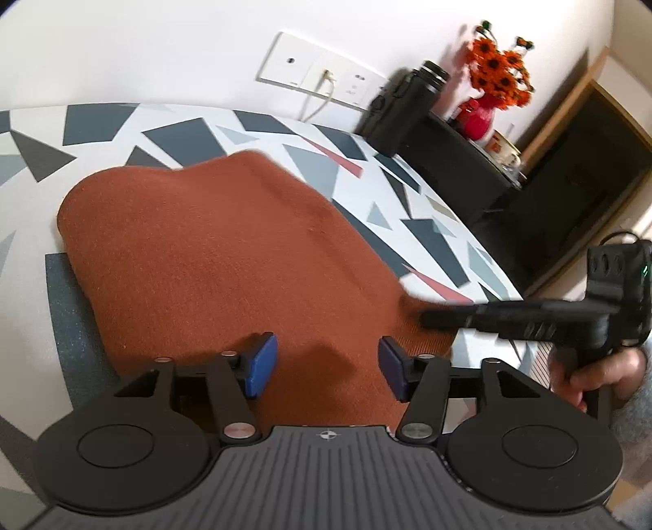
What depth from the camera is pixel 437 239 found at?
1.634 feet

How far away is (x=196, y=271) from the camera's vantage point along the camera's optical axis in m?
0.160

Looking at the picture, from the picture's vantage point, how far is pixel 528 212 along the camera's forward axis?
7.780 feet

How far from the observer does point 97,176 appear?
151 mm

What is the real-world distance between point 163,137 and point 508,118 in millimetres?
1271

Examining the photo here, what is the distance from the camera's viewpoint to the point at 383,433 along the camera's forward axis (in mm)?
60

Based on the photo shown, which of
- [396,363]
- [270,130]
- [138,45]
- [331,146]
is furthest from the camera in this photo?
[331,146]

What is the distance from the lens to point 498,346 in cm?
38.1

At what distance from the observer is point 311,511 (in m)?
0.039

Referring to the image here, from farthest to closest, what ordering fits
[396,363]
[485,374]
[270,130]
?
[270,130]
[396,363]
[485,374]

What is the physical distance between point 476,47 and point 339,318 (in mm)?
749

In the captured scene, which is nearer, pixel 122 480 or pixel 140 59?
pixel 122 480

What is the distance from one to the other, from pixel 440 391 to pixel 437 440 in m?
0.022

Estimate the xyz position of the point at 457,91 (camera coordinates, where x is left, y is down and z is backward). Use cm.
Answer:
(-38.4, -53.0, -73.0)

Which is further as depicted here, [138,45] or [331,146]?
[331,146]

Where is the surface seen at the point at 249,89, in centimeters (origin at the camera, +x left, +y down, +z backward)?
(13.0, -29.7, -42.6)

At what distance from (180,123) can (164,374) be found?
1.206 feet

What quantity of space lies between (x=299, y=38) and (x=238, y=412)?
520 mm

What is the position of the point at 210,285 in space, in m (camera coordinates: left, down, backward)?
(0.065, 0.008, -0.161)

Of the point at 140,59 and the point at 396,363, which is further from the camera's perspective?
the point at 140,59

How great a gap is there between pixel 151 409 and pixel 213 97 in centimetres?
47.7

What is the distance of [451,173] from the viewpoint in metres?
0.659

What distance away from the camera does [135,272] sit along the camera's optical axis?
0.448 feet
